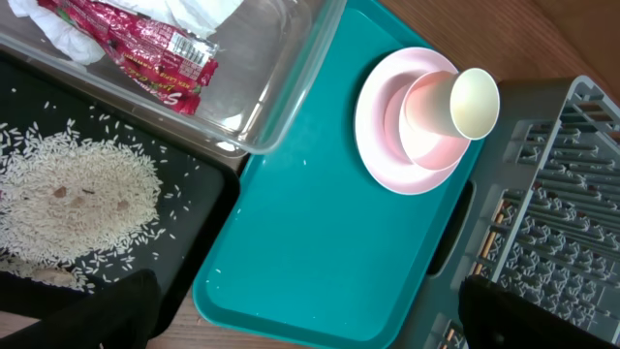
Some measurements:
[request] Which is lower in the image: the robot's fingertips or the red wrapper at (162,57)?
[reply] The robot's fingertips
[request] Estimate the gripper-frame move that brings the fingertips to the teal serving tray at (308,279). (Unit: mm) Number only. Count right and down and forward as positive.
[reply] (-4, 222, 230)
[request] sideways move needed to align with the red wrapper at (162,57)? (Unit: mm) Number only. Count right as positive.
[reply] -122
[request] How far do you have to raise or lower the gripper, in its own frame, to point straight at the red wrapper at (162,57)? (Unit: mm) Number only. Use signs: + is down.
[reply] -46
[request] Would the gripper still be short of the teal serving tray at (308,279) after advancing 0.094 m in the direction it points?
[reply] Yes
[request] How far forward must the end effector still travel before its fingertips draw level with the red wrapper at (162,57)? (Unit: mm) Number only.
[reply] 202
